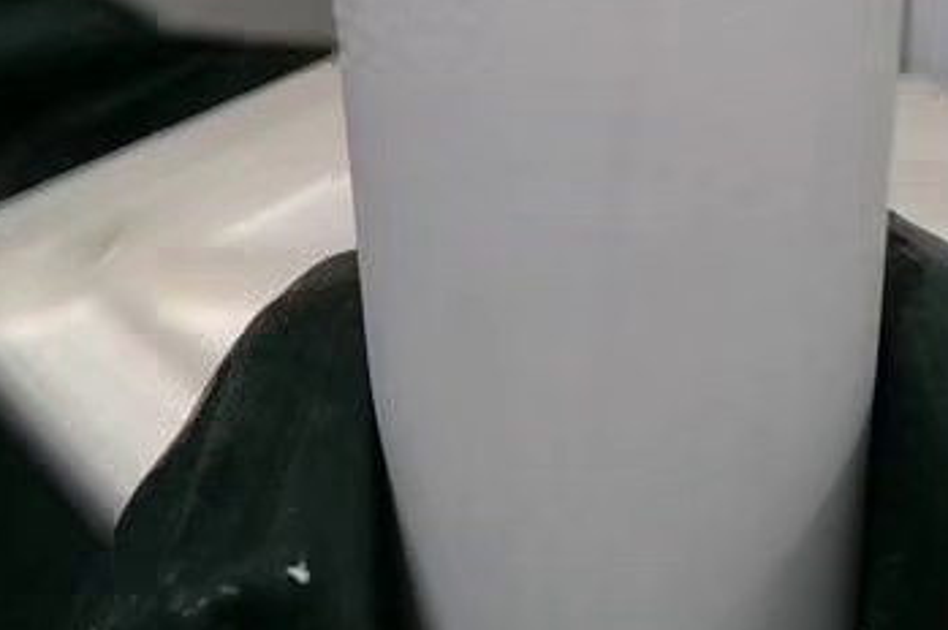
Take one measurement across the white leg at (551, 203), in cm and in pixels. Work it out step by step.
Actual size ~ 3.2 cm
Edges: (354, 203), (886, 203)
Size in the image = 886 - 354 = 532 px
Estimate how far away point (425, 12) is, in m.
0.061
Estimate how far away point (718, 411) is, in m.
0.062
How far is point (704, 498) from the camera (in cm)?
6.3
